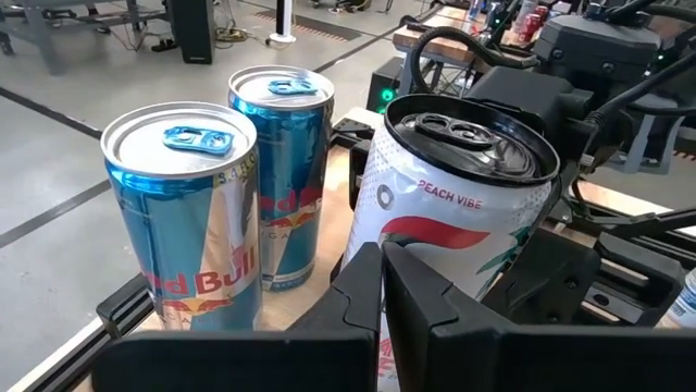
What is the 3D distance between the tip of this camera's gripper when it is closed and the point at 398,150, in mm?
34

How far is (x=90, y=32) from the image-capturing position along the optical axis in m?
3.44

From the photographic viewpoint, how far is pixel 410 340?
0.08m

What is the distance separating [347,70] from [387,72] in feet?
5.30

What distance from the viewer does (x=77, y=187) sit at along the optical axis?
1.76 m

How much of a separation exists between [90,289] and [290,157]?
154.5 cm

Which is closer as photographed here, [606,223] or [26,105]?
[606,223]

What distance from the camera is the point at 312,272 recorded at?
24.8 centimetres

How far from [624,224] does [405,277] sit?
62.9 cm

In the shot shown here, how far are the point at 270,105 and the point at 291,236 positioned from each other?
8.3cm

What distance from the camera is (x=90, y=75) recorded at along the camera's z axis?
2771mm

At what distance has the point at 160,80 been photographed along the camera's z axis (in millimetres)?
2897

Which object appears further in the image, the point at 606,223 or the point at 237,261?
the point at 606,223

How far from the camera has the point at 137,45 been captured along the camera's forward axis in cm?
341.3

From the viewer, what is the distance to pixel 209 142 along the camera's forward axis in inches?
5.08

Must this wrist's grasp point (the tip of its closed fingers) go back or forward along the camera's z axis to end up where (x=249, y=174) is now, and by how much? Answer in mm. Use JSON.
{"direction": "forward", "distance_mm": 22}

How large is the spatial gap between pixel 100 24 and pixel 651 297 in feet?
13.62

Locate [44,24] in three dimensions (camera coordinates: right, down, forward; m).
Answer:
(-2.317, -1.319, 2.644)

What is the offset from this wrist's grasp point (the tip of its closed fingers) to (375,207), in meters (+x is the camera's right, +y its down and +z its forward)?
(-0.001, -0.016, 0.011)

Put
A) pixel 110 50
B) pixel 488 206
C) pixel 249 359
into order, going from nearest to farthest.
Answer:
pixel 249 359, pixel 488 206, pixel 110 50

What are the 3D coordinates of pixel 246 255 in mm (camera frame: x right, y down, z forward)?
(-44, 24, 149)

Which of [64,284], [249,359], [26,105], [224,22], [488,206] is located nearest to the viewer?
[249,359]

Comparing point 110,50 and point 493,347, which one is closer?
point 493,347

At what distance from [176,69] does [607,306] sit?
359.8 centimetres

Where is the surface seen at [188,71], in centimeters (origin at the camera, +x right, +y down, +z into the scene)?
(-143.8, -113.5, 311.8)

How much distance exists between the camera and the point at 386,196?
0.379ft

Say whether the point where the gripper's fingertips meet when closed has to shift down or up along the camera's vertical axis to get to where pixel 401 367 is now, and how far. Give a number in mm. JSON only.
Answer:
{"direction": "down", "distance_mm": 22}
